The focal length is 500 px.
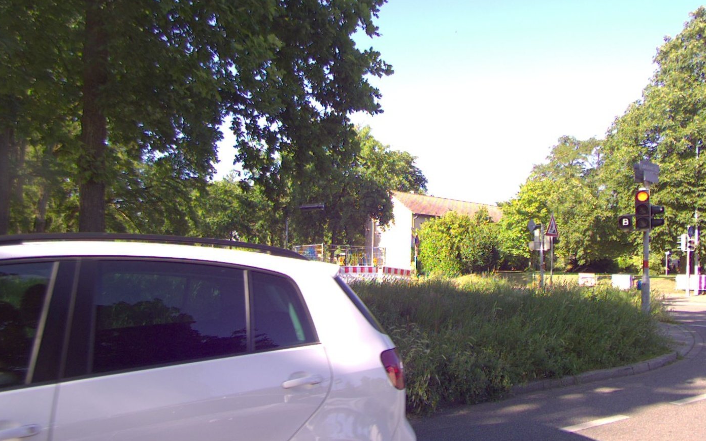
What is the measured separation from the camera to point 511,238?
159 ft

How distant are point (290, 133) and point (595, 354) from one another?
5.38m

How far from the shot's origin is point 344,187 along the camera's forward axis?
3277 cm

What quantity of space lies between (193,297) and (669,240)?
34.1m

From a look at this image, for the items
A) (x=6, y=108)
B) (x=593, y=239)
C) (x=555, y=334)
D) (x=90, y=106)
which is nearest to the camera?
(x=90, y=106)

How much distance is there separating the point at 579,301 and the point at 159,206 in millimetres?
28936

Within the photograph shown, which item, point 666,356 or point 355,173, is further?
point 355,173

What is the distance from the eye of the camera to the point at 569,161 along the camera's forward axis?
5520 cm

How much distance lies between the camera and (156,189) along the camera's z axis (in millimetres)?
30592

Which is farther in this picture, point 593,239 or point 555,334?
point 593,239

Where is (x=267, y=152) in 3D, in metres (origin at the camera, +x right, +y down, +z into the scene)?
(-1.32, -1.00, 7.80)

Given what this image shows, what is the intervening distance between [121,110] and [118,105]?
0.68 ft

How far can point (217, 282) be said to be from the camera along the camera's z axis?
2175 millimetres

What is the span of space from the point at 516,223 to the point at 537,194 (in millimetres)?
3332

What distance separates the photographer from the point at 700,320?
13.1m

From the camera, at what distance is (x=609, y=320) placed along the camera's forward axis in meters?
7.92

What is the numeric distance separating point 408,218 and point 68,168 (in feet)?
177

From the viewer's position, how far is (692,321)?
12.9 metres

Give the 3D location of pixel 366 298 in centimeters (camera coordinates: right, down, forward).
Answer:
(7, 38, 254)

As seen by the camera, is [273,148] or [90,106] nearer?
[90,106]

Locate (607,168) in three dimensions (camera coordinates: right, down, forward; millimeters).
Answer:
(15823, -3076, 31234)

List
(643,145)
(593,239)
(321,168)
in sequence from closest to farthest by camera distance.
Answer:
1. (321,168)
2. (643,145)
3. (593,239)

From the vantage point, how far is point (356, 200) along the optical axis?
3185 cm
